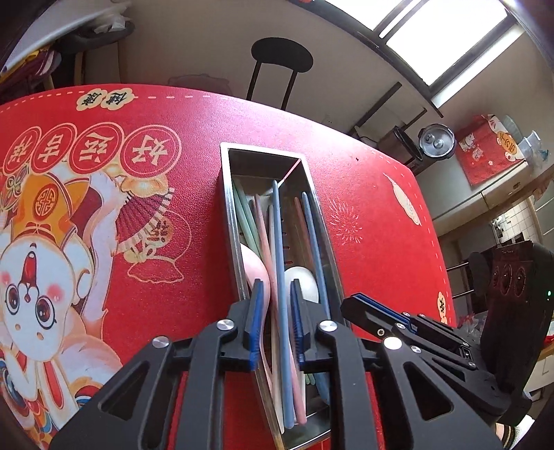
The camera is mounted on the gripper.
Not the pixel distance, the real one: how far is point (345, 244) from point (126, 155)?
~11.1 inches.

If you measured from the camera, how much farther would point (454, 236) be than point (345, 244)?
~53.1 inches.

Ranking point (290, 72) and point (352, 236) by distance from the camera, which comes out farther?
Point (290, 72).

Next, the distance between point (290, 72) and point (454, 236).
~82.4 inches.

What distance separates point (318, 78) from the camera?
~34.6 inches.

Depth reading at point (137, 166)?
~7.1 inches.

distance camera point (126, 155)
~7.0 inches.

